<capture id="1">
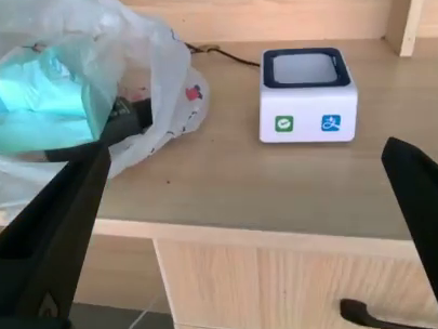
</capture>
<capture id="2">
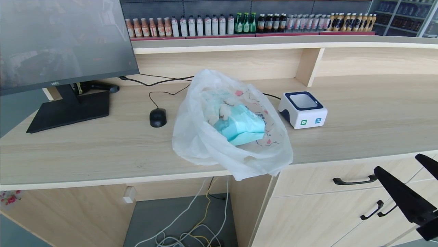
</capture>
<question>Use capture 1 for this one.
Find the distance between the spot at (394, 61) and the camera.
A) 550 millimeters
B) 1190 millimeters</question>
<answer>A) 550 millimeters</answer>
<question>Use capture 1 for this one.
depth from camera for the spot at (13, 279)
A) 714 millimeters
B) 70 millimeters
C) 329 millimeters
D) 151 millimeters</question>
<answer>B) 70 millimeters</answer>
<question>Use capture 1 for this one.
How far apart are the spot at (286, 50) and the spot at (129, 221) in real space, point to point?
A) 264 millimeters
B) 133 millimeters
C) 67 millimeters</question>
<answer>A) 264 millimeters</answer>
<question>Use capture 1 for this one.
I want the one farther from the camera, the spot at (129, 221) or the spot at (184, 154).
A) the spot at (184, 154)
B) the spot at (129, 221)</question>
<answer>A) the spot at (184, 154)</answer>
